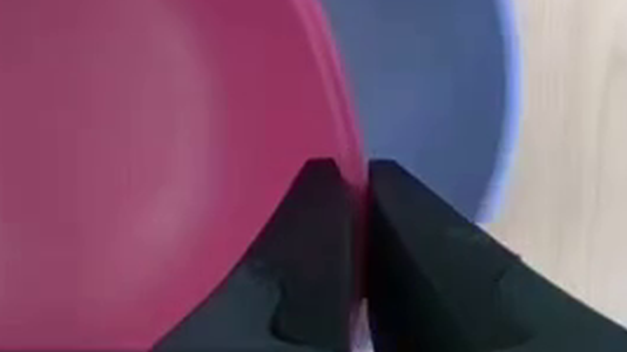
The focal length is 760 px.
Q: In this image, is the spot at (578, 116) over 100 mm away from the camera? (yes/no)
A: yes
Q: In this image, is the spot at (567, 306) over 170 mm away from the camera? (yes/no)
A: no
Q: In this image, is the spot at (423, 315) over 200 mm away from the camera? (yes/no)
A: no
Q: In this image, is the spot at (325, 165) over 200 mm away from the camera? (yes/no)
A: no
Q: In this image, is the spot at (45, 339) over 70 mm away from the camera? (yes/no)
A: yes
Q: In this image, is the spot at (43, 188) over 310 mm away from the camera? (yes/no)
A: no
